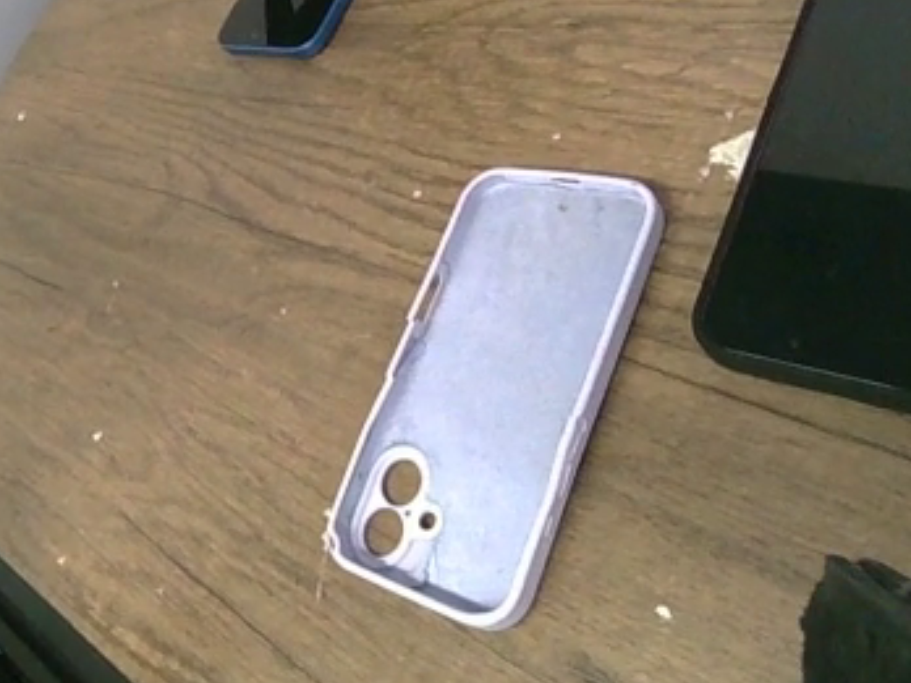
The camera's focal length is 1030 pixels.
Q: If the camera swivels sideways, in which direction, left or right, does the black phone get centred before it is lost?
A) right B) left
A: A
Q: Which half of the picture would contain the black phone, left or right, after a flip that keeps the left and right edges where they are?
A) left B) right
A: B
